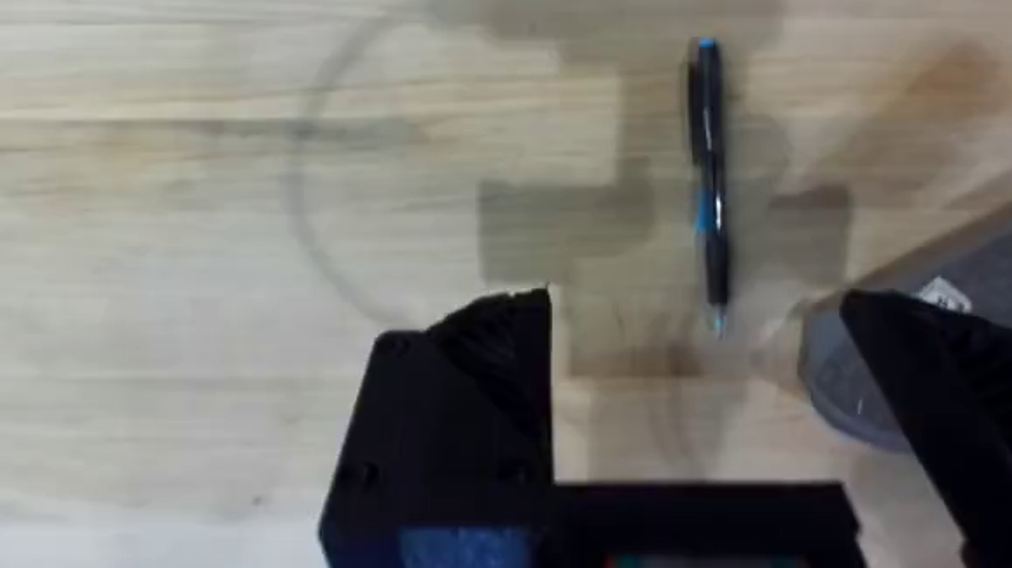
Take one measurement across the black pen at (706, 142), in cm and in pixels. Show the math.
True size ≈ 14.6 cm
Opposite edges: (702, 39), (715, 329)
Size in the image = √((715 − 702)² + (329 − 39)²) = 290 px
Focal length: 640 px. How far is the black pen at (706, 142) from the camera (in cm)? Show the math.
Depth = focal length × true size / size in the image = 640 × 14.6 / 290 = 32.2 cm
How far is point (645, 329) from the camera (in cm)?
33.9
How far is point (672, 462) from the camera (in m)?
0.355
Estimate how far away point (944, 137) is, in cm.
31.5
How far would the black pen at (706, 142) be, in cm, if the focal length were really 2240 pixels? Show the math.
Depth = focal length × true size / size in the image = 2240 × 14.6 / 290 = 112.8 cm
